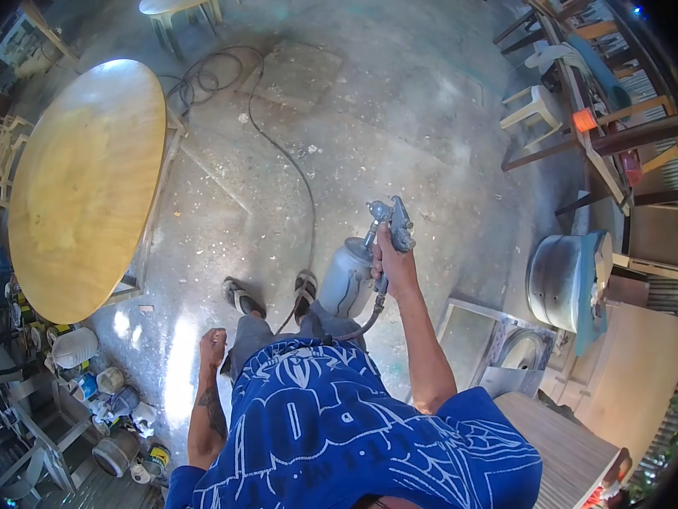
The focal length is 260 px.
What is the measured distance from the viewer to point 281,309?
1234mm

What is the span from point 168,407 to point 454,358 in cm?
179.4

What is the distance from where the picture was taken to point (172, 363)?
1.129 metres

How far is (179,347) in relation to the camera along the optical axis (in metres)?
1.119

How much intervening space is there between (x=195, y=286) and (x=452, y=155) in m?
1.594

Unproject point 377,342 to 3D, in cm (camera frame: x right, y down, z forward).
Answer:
(20.6, 46.7, 131.6)

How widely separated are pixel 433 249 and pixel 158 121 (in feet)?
4.609

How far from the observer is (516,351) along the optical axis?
5.129 ft

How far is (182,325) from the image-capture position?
1.119 metres

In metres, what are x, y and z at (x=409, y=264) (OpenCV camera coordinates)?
(0.114, 0.016, 0.412)

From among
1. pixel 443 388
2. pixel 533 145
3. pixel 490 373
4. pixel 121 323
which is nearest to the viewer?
pixel 443 388

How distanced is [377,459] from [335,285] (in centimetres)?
38.1

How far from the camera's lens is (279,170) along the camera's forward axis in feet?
4.003

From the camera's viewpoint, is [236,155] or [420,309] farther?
[236,155]

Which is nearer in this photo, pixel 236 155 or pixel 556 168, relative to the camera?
pixel 236 155

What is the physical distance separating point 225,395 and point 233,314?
79.2 cm

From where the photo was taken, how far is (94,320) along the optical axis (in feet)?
3.201

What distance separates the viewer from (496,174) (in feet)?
4.572

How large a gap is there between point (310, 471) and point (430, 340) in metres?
0.286

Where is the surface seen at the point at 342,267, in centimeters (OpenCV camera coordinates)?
(0.7, 2.4, 50.3)

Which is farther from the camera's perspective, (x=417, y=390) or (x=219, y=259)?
(x=219, y=259)

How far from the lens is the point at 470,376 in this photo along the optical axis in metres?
1.434

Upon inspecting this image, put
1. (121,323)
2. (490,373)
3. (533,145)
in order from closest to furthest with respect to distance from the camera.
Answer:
1. (490,373)
2. (121,323)
3. (533,145)
